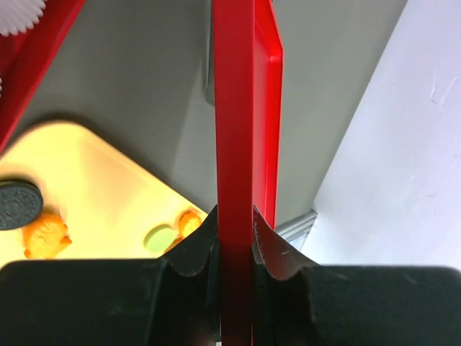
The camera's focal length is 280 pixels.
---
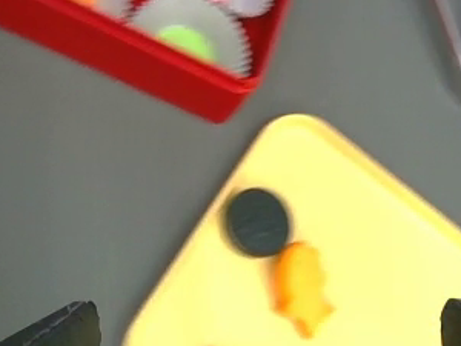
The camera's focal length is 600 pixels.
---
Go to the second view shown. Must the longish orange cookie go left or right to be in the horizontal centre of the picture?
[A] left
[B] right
[A]
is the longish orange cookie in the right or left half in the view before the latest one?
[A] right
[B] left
[B]
